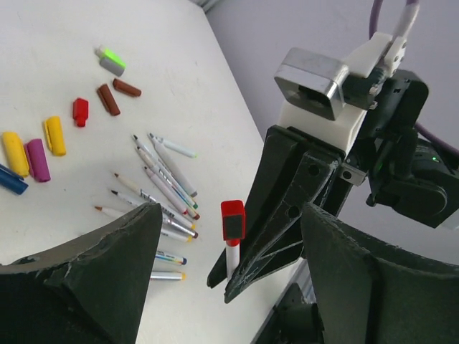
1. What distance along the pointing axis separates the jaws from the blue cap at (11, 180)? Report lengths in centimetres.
About 6.2 cm
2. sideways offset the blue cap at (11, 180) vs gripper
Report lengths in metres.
Left by 0.184 m
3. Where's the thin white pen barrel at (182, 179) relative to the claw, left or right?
Left
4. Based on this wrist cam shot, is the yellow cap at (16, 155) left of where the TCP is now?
Yes
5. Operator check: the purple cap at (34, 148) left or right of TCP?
Left
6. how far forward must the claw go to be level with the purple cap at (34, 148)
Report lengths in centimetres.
About 10.0 cm
